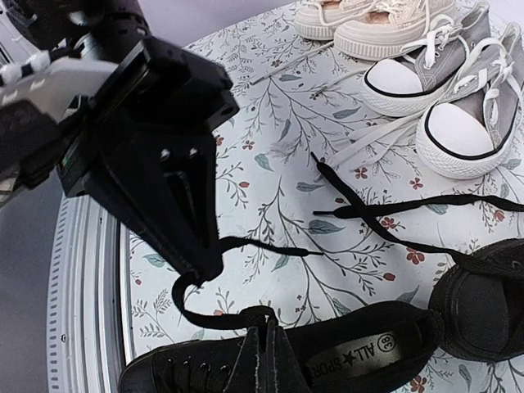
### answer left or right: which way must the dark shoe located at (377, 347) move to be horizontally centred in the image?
left

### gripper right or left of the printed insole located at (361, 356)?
left

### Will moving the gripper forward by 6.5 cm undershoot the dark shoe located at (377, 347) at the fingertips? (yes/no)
no

